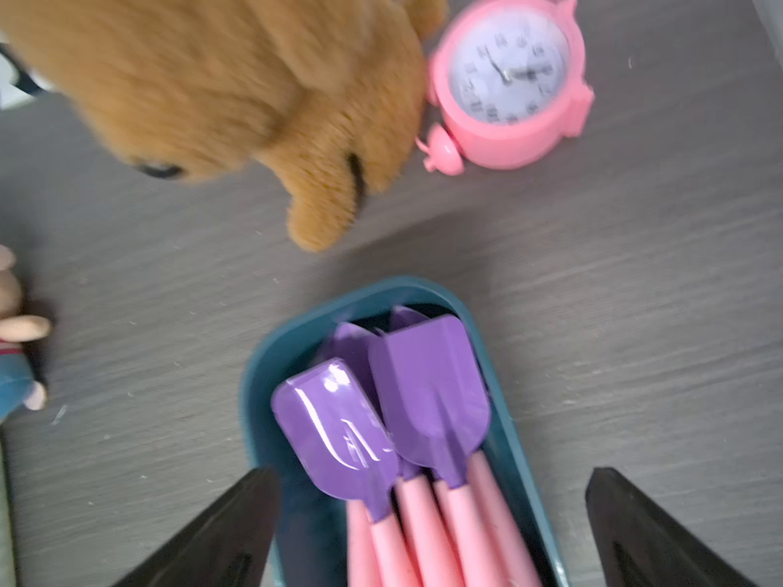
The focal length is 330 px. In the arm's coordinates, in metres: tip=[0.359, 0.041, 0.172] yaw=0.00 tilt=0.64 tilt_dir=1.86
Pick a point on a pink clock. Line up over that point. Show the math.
Pink clock: at (510, 90)
Going straight down, the gripper lands at: (481, 407)
Offset right in the picture ≈ 0.023 m
Offset up in the picture ≈ 0.209 m
Picture right, in the arm's axes = (cos(yaw), sin(yaw)) = (cos(0.00), sin(0.00)) = (1.000, 0.000)
Picture up, in the arm's axes = (-sin(yaw), cos(yaw)) = (0.000, 1.000)
Move = offset right × picture right + offset up × picture up = 0.023 × (1.000, 0.000) + 0.209 × (0.000, 1.000) = (0.023, 0.209) m
Target = tip + move = (0.359, 0.041) + (0.023, 0.209) = (0.382, 0.250) m
Distance to move = √(0.023² + 0.209²) = 0.210 m
Lined up already (within 0.02 m)? 0.210 ≥ 0.02, so no
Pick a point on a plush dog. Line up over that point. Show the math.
Plush dog: at (199, 84)
Going straight down, the gripper lands at: (481, 407)
Offset right in the picture ≈ -0.103 m
Offset up in the picture ≈ 0.137 m
Picture right, in the arm's axes = (cos(yaw), sin(yaw)) = (cos(0.00), sin(0.00)) = (1.000, 0.000)
Picture up, in the arm's axes = (-sin(yaw), cos(yaw)) = (0.000, 1.000)
Move = offset right × picture right + offset up × picture up = -0.103 × (1.000, 0.000) + 0.137 × (0.000, 1.000) = (-0.103, 0.137) m
Target = tip + move = (0.359, 0.041) + (-0.103, 0.137) = (0.256, 0.178) m
Distance to move = √((-0.103)² + 0.137²) = 0.171 m
Lined up already (within 0.02 m)? 0.171 ≥ 0.02, so no
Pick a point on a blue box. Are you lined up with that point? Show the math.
Blue box: at (307, 553)
Going straight down, the gripper lands at: (481, 407)
Offset right in the picture ≈ -0.117 m
Offset up in the picture ≈ -0.091 m
Picture right, in the arm's axes = (cos(yaw), sin(yaw)) = (cos(0.00), sin(0.00)) = (1.000, 0.000)
Picture up, in the arm's axes = (-sin(yaw), cos(yaw)) = (0.000, 1.000)
Move = offset right × picture right + offset up × picture up = -0.117 × (1.000, 0.000) + (-0.091) × (0.000, 1.000) = (-0.117, -0.091) m
Target = tip + move = (0.359, 0.041) + (-0.117, -0.091) = (0.242, -0.050) m
Distance to move = √((-0.117)² + (-0.091)²) = 0.148 m
Lined up (within 0.02 m)? 0.148 ≥ 0.02, so no
